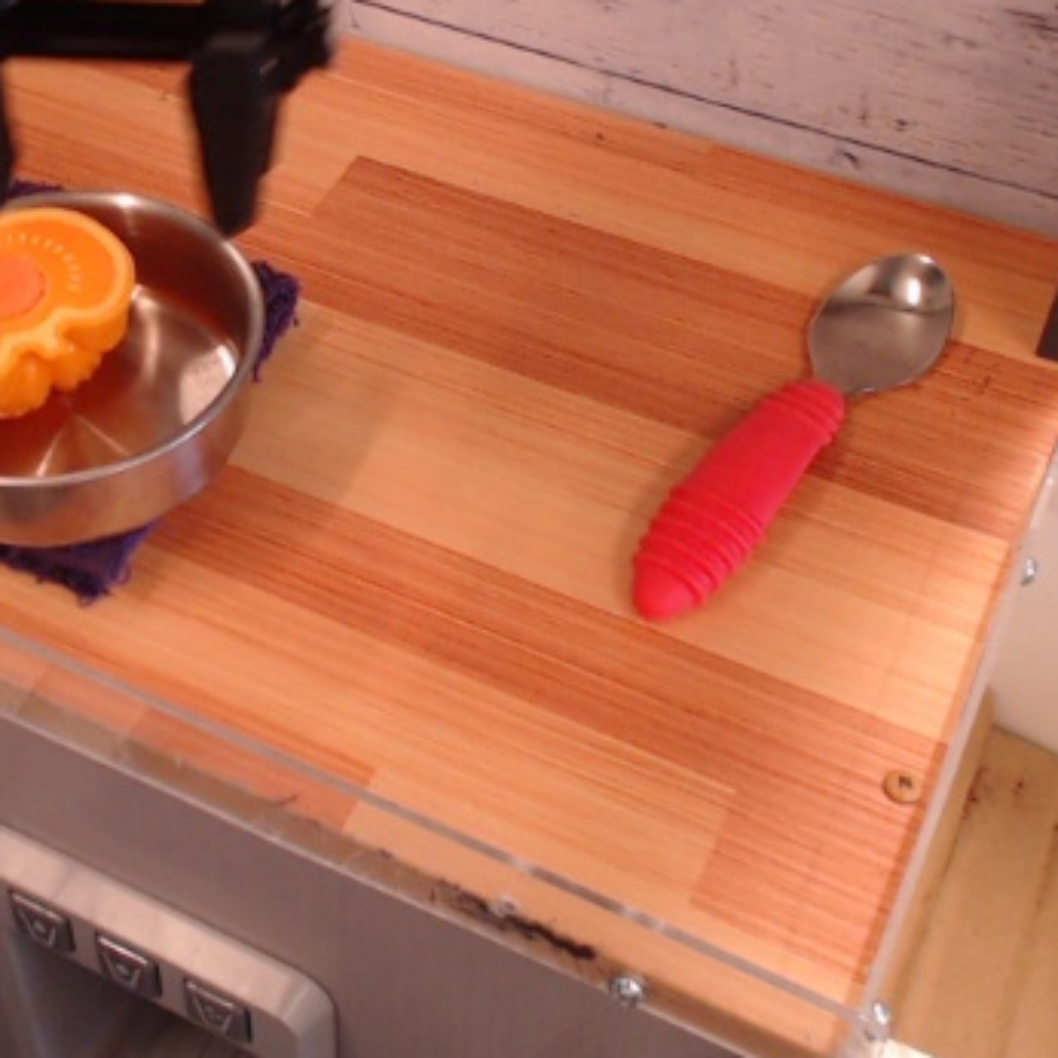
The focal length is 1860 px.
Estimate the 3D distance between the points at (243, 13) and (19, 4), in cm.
4.8
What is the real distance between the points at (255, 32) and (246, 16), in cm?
0.5
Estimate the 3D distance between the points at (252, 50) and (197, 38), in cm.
1.2
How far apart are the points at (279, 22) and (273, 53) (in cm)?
0.7
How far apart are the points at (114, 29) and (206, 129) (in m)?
0.027
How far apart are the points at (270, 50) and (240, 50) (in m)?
0.010
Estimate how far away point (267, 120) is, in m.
0.365
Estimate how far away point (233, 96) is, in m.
0.359
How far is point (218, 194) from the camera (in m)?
0.378
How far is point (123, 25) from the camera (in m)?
0.364
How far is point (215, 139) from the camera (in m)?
0.367
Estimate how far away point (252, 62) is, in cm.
35.4
